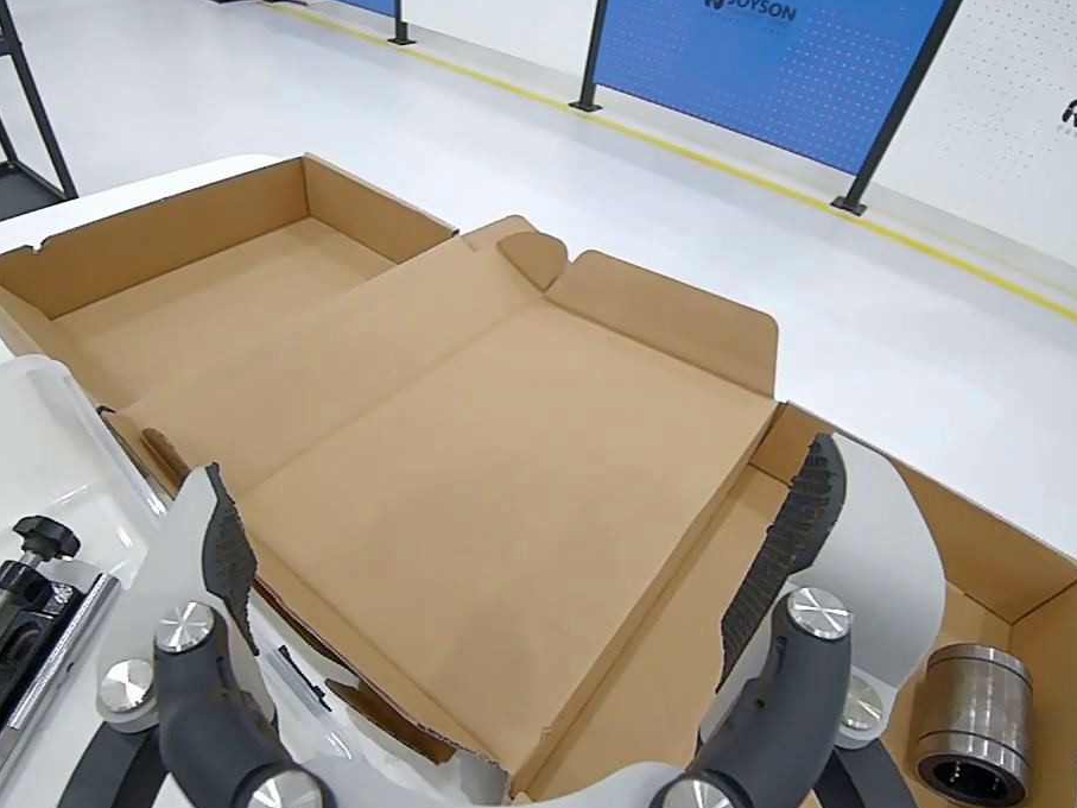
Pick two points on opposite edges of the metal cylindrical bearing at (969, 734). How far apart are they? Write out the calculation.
Actual span ≈ 8.2 cm
Opposite edges: (968, 806), (971, 643)
Span in the image = √((971 − 968)² + (806 − 643)²) = 163 px
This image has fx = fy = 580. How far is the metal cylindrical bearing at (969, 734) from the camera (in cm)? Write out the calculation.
Distance = focal length × actual span ÷ span in the image = 580 × 8.2 ÷ 163 = 29.2 cm
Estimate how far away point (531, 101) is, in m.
2.832
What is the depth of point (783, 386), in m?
1.585
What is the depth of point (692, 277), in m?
1.900
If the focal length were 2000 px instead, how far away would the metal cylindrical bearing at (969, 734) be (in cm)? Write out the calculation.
Distance = focal length × actual span ÷ span in the image = 2000 × 8.2 ÷ 163 = 100.6 cm
